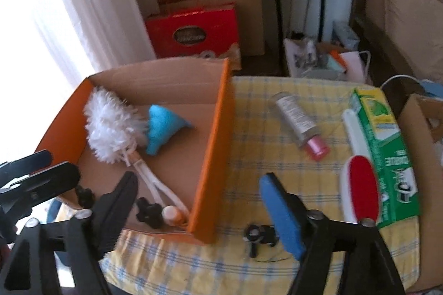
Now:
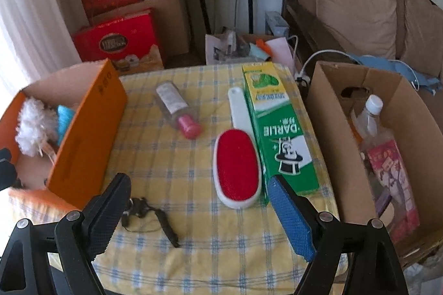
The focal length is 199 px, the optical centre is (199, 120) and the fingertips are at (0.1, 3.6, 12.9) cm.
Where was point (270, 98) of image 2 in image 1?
[385, 128]
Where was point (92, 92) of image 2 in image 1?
[222, 100]
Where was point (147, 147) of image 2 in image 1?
[271, 167]
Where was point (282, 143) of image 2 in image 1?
[399, 174]
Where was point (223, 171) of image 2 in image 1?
[356, 198]
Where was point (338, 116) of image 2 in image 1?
[430, 150]
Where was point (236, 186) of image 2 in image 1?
[365, 213]
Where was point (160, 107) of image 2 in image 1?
[279, 122]
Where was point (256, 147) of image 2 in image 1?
[376, 175]
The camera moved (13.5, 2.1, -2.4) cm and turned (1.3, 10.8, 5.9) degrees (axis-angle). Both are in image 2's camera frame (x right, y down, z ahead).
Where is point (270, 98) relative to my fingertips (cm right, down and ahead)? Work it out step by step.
Same point in image 1: (385, 128)
Lens distortion: too large to triangulate
Depth by eye ≈ 27.0 cm
Right of the camera ≈ 10.2 cm
Down from the camera ≈ -3.1 cm
Offset = (right, down, depth) − fingertips = (10.2, -3.1, 27.0) − (0.1, 3.6, 12.9) = (10.1, -6.7, 14.1) cm
Between the fingers? no
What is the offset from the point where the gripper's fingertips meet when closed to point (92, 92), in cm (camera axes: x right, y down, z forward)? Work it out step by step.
Same point in image 1: (222, 100)
Lens distortion: too large to triangulate
Depth by eye ≈ 25.4 cm
Right of the camera ≈ -15.3 cm
Down from the camera ≈ -4.0 cm
Offset = (right, down, depth) − fingertips = (-15.3, -4.0, 25.4) − (0.1, 3.6, 12.9) = (-15.4, -7.6, 12.5) cm
Between the fingers? no
